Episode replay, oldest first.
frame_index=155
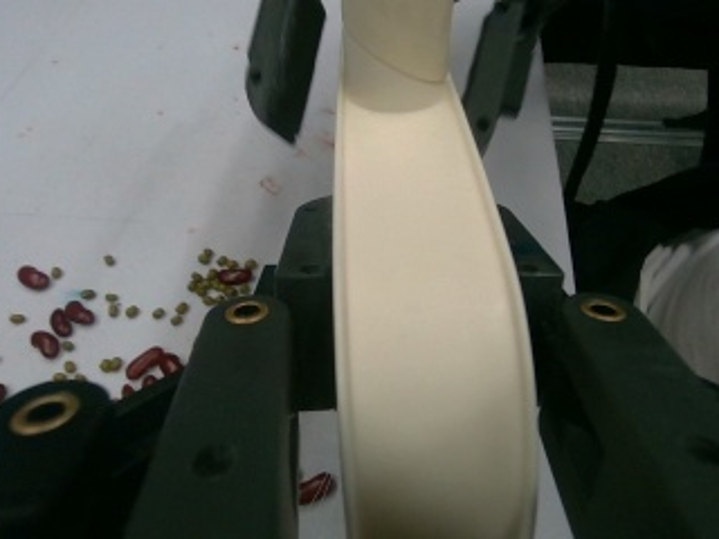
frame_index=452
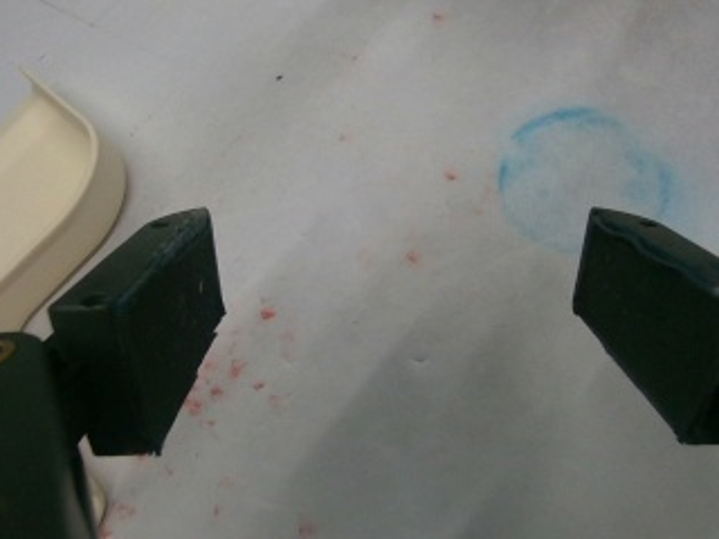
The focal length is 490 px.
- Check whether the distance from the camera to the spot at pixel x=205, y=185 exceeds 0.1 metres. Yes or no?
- yes
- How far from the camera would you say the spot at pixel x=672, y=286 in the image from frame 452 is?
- 0.071 metres
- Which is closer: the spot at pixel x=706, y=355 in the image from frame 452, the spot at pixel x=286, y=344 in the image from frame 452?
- the spot at pixel x=706, y=355 in the image from frame 452
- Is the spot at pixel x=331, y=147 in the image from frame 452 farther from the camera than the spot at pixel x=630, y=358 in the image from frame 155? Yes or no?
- yes
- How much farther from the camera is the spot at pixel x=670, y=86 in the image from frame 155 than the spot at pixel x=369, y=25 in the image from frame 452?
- 1.241 metres
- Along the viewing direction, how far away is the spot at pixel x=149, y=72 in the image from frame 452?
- 0.212 metres
